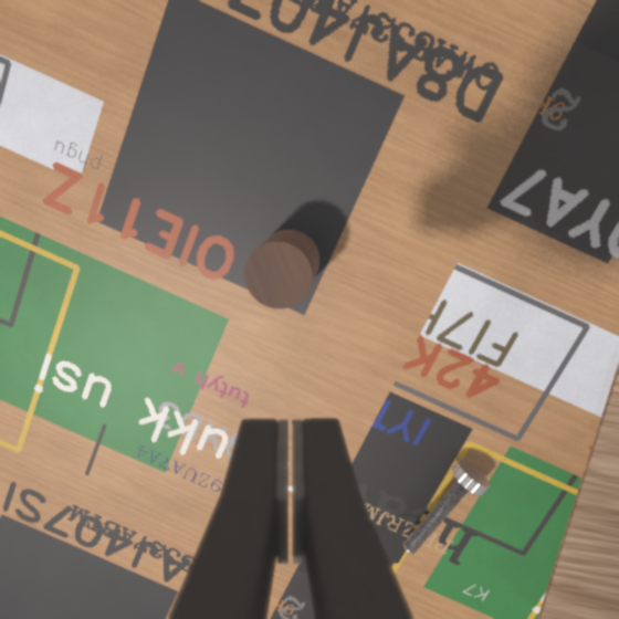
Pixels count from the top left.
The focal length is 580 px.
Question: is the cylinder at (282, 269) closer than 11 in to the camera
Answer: yes

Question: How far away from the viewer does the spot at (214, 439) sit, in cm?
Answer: 23.6 cm

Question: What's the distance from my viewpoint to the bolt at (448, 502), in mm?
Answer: 223 mm

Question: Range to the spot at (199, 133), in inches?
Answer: 8.0 in

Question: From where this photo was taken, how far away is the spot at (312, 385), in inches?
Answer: 8.9 in

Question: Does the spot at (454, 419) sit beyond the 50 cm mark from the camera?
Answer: no

